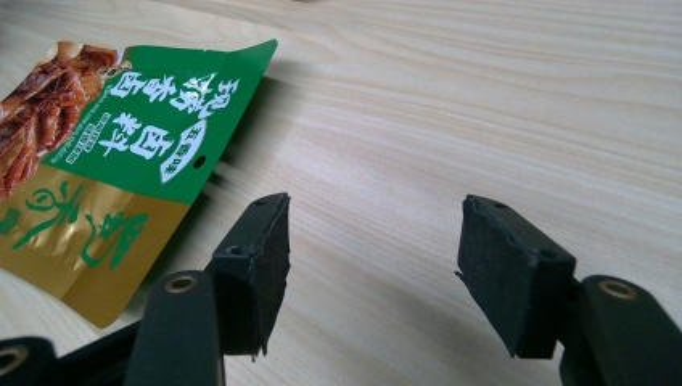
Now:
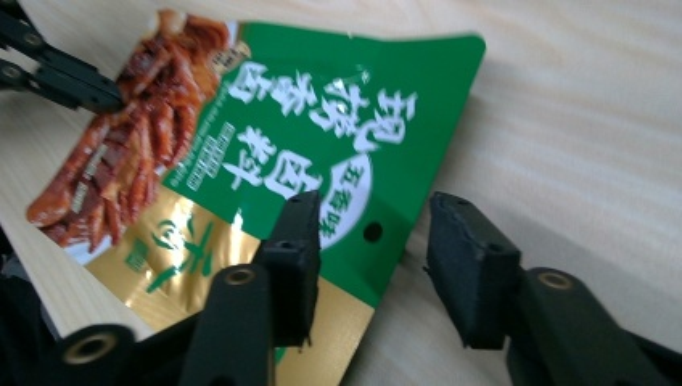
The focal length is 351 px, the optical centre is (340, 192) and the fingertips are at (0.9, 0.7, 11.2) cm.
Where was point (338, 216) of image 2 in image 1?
[180, 159]
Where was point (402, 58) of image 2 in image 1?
[236, 60]
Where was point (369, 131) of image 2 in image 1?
[209, 105]
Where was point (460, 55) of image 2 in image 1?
[264, 51]
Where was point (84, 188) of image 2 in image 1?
out of view
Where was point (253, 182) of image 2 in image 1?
[120, 149]
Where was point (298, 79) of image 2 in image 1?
[164, 79]
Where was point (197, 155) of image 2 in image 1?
[77, 138]
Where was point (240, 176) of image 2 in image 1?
[111, 146]
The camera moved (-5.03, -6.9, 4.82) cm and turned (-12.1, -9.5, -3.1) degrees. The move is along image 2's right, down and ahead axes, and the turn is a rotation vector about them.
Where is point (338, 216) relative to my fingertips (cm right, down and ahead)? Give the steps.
In image 1: (180, 159)
Lens distortion: small
Without the rotation = (180, 159) rotated by (12.1, 9.5, 3.1) degrees = (245, 79)
Shift in y = 79 - 216 = -137 px
Pixels from centre = 79 - 192 = -113 px
Depth = (focal length · move down - pixels from centre · move ahead) / shift = (351 · (-6.9) - (-113) · 4.82) / (-137) = (-2421.9 - (-544.66)) / (-137) = -1877.24 / (-137) = 13.7 cm
Right of the camera = (x - centre x) · depth / focal length = (338 - 340) · 13.7 / 351 = -0.1 cm
Down from the camera = (y - centre y) · depth / focal length = (216 - 192) · 13.7 / 351 = 0.9 cm
Offset = (right, down, depth) - fingertips = (-0.1, 0.9, 13.7) - (0.9, 0.7, 11.2) = (-1.0, 0.2, 2.5) cm
Would closing now pinch that exact spot? no
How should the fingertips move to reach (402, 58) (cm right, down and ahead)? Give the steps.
In image 1: (236, 60)
Lens distortion: small
Without the rotation = (236, 60) rotated by (12.1, 9.5, 3.1) degrees = (299, -31)
Shift in x = 299 - 402 = -103 px
Pixels from centre = 299 - 340 = -41 px
Depth = (focal length · move right - pixels from centre · move ahead) / shift = (351 · (-5.03) - (-41) · 4.82) / (-103) = (-1765.53 - (-197.62)) / (-103) = -1567.91 / (-103) = 15.2 cm
Right of the camera = (x - centre x) · depth / focal length = (402 - 340) · 15.2 / 351 = 2.7 cm
Down from the camera = (y - centre y) · depth / focal length = (58 - 192) · 15.2 / 351 = -5.8 cm
Offset = (right, down, depth) - fingertips = (2.7, -5.8, 15.2) - (0.9, 0.7, 11.2) = (1.8, -6.5, 4.0) cm
Would closing now pinch that exact spot? no
